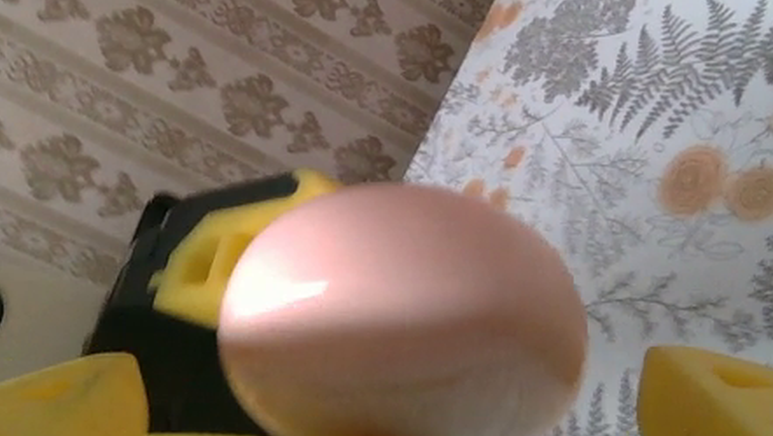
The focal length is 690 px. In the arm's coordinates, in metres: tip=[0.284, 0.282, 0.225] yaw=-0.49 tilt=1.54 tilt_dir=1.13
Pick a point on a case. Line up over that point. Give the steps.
Case: at (404, 307)
Where the gripper would land: (391, 382)
Offset right in the image ≈ 0.018 m
Offset up in the image ≈ -0.008 m, after correcting for the viewing angle (in raw pixels, the point is above the landing spot)
Image right, in the arm's axes = (cos(yaw), sin(yaw)) = (cos(-0.49), sin(-0.49)) = (0.882, -0.471)
Image up, in the arm's axes = (-sin(yaw), cos(yaw)) = (0.471, 0.882)
Move = offset right × image right + offset up × image up = 0.018 × (0.882, -0.471) + (-0.008) × (0.471, 0.882) = (0.012, -0.016) m
Goal = tip + move = (0.284, 0.282) + (0.012, -0.016) = (0.296, 0.266) m
Distance to move = √(0.012² + (-0.016)²) = 0.02000 m
Lined up before moving (within 0.02 m)? 0.02000 ≥ 0.02, so no
